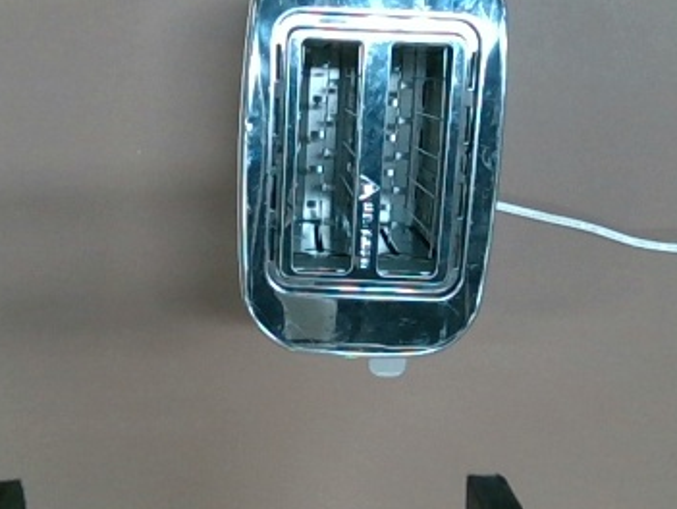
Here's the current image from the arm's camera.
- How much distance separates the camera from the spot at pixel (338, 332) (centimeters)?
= 47.0
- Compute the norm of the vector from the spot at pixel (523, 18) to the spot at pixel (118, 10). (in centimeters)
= 32.8
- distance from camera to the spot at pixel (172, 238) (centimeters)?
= 63.2
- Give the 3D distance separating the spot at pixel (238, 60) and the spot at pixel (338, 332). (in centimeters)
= 25.7
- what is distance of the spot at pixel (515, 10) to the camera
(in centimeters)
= 60.3
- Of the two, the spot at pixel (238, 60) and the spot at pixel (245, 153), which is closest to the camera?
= spot at pixel (245, 153)
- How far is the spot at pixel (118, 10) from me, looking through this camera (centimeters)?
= 58.5
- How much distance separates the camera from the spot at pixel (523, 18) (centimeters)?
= 60.5
